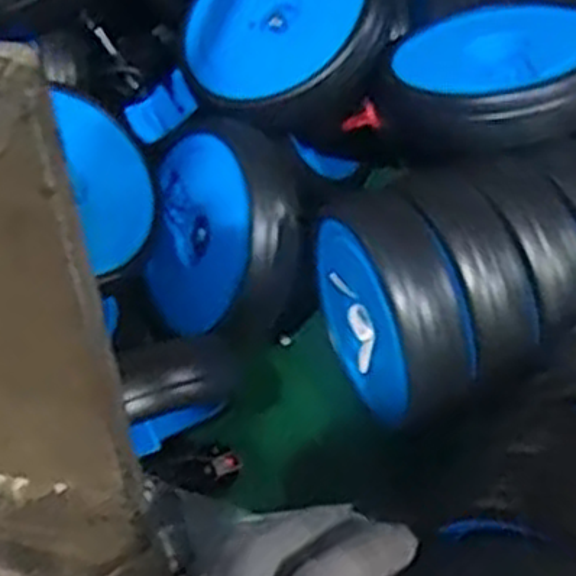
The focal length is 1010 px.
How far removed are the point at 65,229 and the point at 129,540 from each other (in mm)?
190

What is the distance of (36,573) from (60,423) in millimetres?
134

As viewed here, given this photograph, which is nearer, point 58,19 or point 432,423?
point 432,423

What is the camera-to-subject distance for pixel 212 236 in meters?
0.58

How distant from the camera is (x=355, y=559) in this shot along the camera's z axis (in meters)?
0.34

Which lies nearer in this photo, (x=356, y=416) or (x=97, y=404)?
(x=97, y=404)

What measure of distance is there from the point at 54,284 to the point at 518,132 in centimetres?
28.4

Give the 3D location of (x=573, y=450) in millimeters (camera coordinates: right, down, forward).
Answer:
(123, 70, 431)

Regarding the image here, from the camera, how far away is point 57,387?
0.39 meters

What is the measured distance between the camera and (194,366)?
19.10 inches

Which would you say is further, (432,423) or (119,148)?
(119,148)

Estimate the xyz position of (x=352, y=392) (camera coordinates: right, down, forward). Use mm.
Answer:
(36, 59, 565)

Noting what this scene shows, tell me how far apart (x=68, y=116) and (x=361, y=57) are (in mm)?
169

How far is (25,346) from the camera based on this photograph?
0.37m

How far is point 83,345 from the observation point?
0.36 meters

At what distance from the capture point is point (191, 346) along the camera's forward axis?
0.49 meters

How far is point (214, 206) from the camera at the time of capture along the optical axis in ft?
1.90

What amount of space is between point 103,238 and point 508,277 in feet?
0.72

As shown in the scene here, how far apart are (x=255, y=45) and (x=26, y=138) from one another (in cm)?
34.4

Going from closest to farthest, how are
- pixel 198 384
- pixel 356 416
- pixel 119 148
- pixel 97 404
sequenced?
pixel 97 404 → pixel 198 384 → pixel 356 416 → pixel 119 148

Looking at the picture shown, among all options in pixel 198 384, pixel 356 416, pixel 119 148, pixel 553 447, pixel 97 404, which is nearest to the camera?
pixel 97 404

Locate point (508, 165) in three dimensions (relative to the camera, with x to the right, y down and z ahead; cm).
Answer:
(11.4, -6.3, 52.6)

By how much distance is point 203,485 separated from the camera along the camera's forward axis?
0.50 meters
